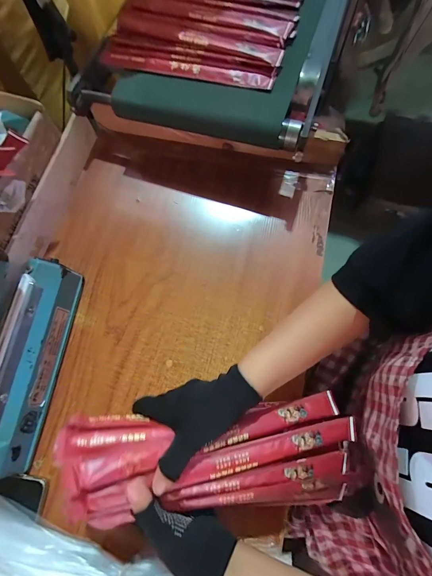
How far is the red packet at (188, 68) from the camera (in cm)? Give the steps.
Edge pixels: (101, 56), (274, 83)
Real span ≈ 30.3 cm
Span in the image = sqrt((274 - 101)^2 + (83 - 56)^2) = 175 px
Focal length ≈ 280 px
Distance = focal length * real span / span in the image = 280 * 30.3 / 175 = 48.5 cm
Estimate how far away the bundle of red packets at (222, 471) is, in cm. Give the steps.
Edge pixels: (60, 471), (355, 440)
Real span ≈ 33.8 cm
Span in the image = sqrt((355 - 60)^2 + (471 - 440)^2) = 297 px
Distance = focal length * real span / span in the image = 280 * 33.8 / 297 = 31.9 cm
